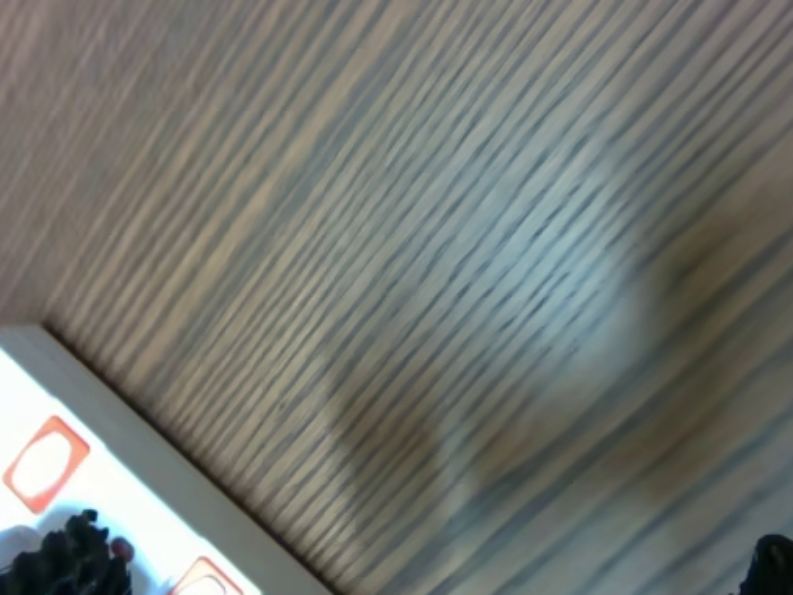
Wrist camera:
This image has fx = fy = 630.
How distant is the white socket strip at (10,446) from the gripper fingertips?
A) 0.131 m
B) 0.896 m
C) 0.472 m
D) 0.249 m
A

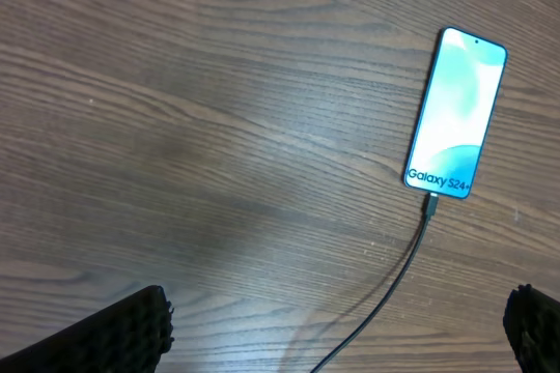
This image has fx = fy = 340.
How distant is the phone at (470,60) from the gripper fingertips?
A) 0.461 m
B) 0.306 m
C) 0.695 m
B

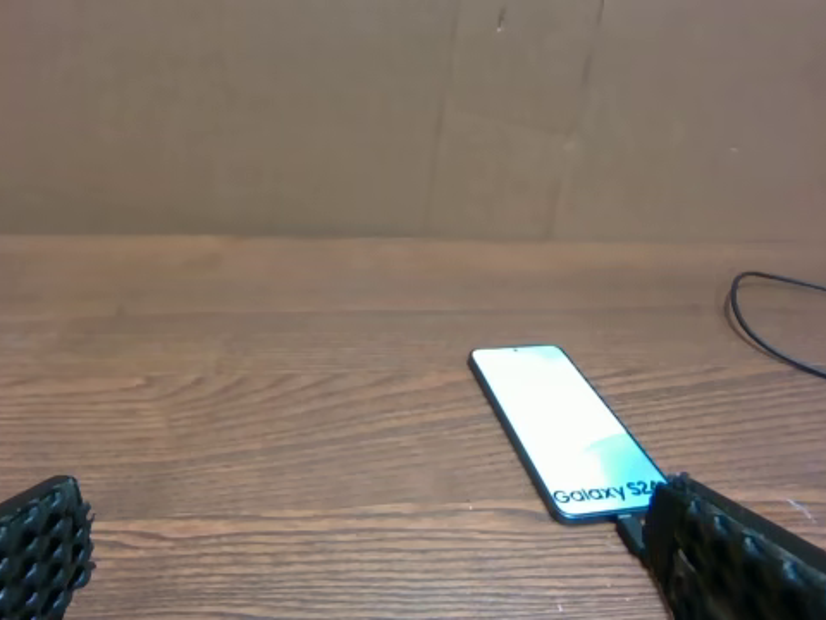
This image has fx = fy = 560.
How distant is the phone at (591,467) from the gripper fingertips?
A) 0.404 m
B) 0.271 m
B

